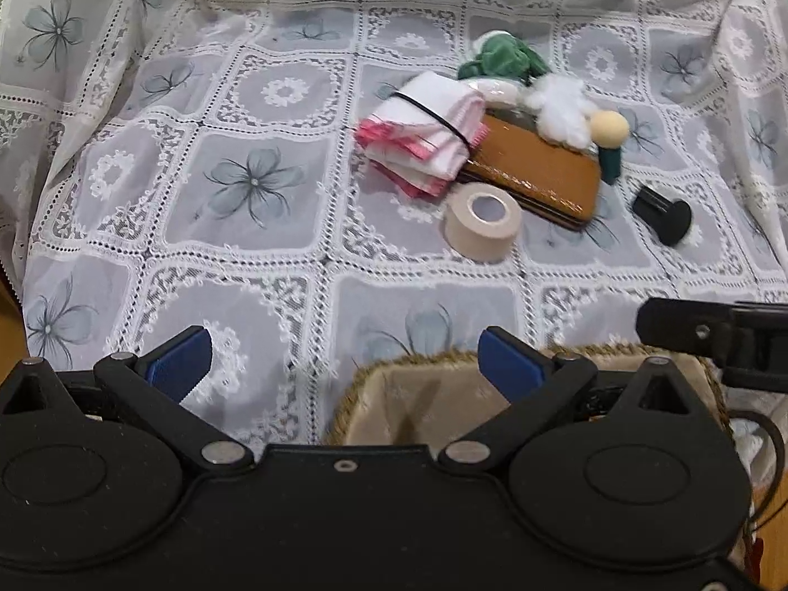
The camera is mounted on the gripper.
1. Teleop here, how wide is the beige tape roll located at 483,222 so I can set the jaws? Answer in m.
0.049 metres
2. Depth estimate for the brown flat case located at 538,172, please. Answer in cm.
27.9 centimetres
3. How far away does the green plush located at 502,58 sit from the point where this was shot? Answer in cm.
34.5 centimetres
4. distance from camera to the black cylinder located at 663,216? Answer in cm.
25.6 centimetres
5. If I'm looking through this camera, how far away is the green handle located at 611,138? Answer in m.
0.278 metres
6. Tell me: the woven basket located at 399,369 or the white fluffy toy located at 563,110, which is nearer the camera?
The woven basket
